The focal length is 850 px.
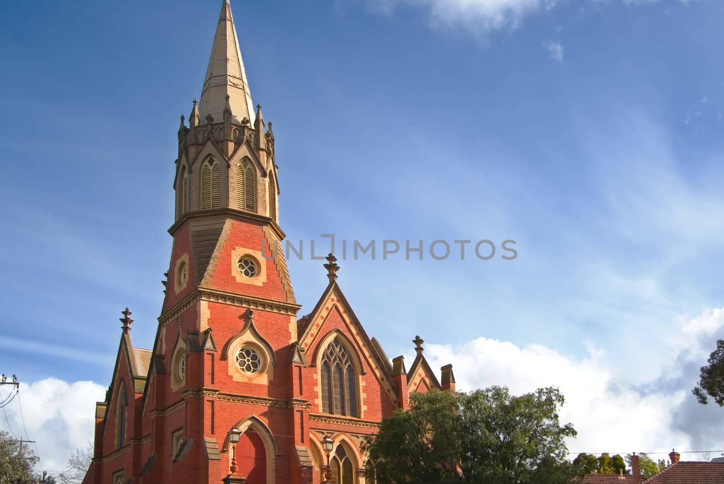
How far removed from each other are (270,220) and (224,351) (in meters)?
8.04

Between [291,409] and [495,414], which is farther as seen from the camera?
[291,409]

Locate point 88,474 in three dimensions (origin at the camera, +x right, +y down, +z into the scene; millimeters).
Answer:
(-15509, 13241, 48616)

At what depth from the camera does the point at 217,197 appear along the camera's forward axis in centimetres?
4382

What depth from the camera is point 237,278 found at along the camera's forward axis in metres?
41.9

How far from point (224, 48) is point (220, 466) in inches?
966

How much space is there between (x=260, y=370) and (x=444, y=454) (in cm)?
1106

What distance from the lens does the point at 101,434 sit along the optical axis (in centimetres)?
4867

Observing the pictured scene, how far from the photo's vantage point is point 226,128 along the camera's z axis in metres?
45.0

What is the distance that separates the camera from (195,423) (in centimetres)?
3731

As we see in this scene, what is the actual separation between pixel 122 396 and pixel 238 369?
10.5 meters

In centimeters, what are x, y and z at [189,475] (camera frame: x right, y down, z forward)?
(-734, 995, 3623)

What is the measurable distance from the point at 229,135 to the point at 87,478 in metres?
21.3

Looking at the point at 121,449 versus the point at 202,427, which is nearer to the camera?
the point at 202,427

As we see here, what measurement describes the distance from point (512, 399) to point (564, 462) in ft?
10.5

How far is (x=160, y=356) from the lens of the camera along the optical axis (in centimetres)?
4193

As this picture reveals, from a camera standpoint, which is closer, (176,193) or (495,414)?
(495,414)

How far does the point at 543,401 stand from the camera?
1335 inches

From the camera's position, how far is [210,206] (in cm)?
4370

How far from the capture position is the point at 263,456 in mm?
38776

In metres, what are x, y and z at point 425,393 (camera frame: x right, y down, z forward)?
(2.65, 6.36, 35.49)
